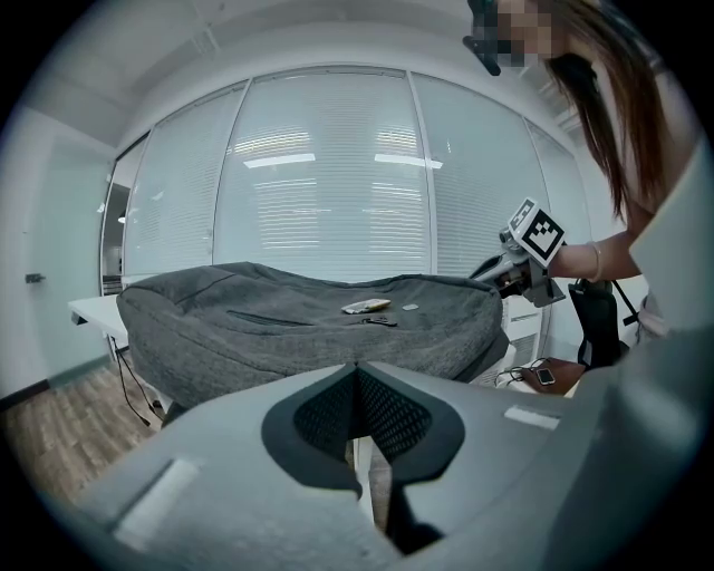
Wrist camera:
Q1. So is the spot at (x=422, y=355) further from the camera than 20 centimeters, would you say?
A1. no

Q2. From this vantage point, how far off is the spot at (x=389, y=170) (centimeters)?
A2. ~74.9 centimeters

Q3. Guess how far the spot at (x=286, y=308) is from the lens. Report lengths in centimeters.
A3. ~19.5 centimeters

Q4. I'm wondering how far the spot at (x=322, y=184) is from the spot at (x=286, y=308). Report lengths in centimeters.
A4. ~74.2 centimeters

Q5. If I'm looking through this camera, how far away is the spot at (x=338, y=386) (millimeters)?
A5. ~83 millimeters

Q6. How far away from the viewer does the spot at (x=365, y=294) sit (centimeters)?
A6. ~33.3 centimeters

